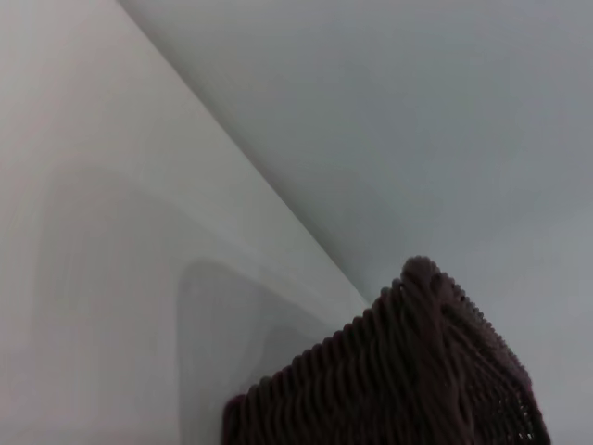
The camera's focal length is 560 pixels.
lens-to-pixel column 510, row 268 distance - 481 millimetres
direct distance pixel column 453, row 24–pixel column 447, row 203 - 147 millimetres
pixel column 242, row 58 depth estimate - 335 millimetres
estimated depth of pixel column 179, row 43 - 328 millimetres
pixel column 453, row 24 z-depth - 315 millimetres
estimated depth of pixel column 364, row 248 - 465 millimetres
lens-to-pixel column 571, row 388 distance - 634 millimetres
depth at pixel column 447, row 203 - 424 millimetres
